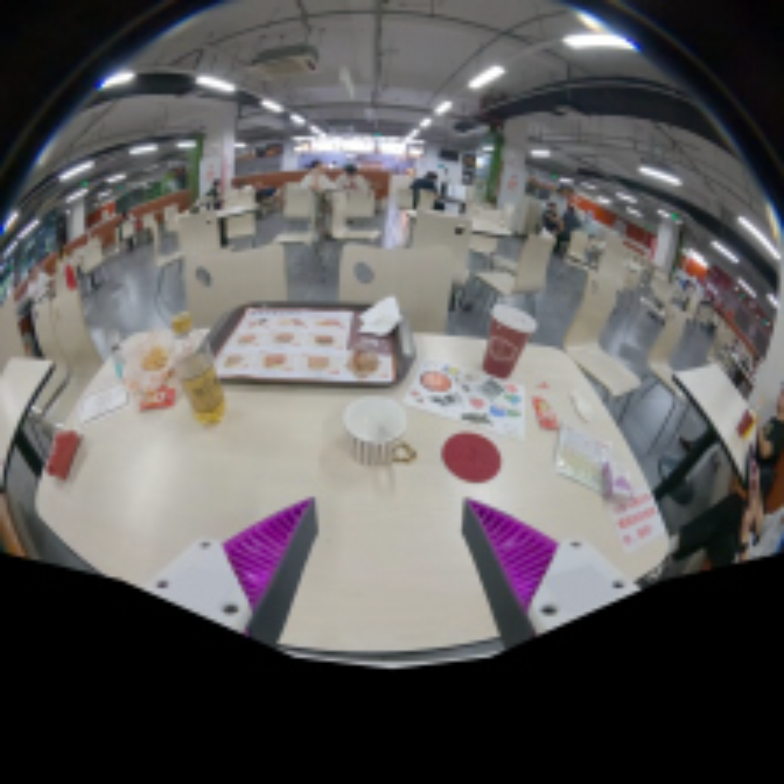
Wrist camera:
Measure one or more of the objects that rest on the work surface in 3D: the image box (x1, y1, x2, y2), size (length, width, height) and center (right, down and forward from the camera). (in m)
1. white striped cup: [343, 396, 416, 466]; [0.085, 0.082, 0.054]; [-0.022, 0.058, 0.421] m

